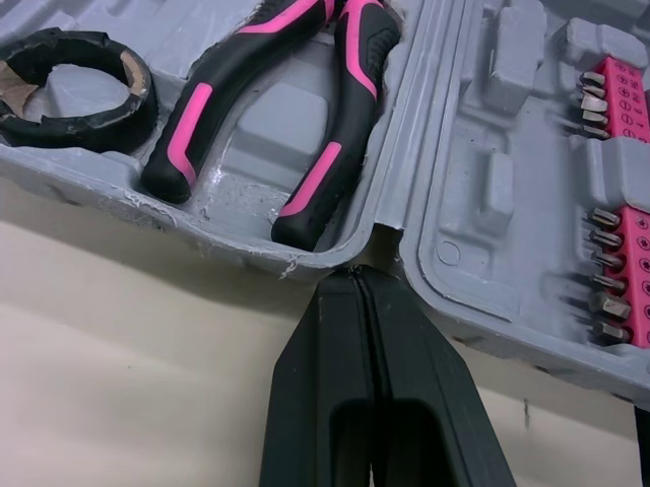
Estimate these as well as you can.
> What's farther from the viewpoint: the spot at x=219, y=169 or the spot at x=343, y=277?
the spot at x=219, y=169
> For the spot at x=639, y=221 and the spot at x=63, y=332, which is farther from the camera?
the spot at x=639, y=221
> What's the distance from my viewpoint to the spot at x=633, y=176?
0.125 m
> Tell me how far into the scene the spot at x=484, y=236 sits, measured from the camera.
0.118 m
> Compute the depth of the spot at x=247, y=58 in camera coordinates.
0.118 m
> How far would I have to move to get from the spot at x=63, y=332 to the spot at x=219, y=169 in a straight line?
0.058 m
